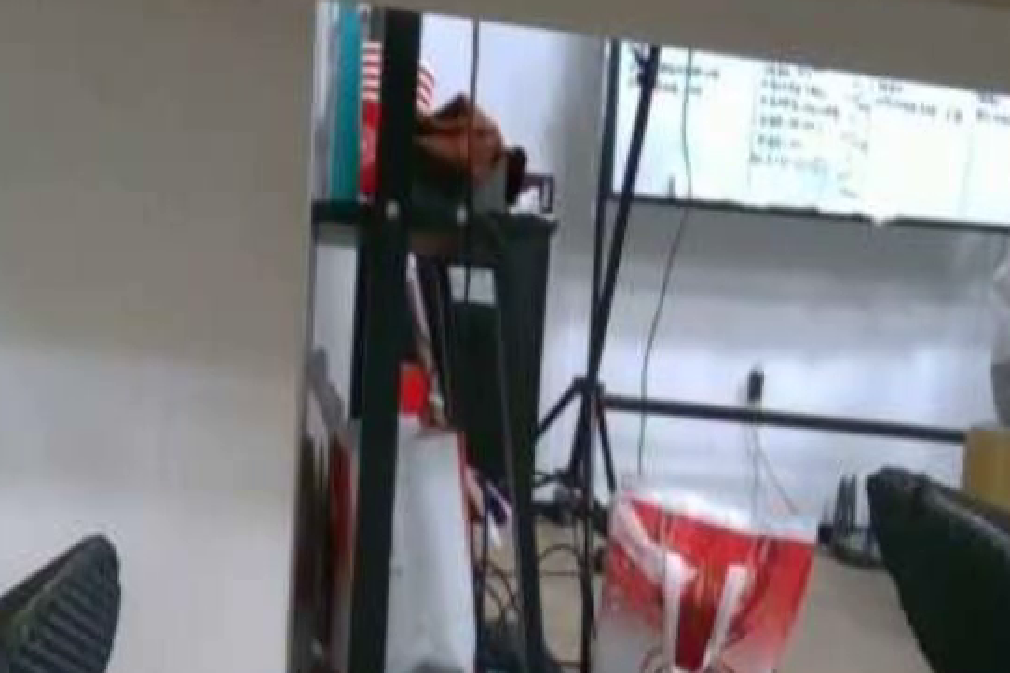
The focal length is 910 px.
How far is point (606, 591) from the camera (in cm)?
138.3
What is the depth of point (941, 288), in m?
2.986
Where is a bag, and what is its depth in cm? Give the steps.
Position in the image: (707, 582)
Edges: (598, 623), (783, 650)
Size in pixels = √((783 - 598)² + (650 - 623)²) = 187 px
Physical size ≈ 26.2 cm
Depth = focal length × physical size / size in pixels = 910 × 26.2 / 187 = 127.5 cm
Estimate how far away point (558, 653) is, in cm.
169.3
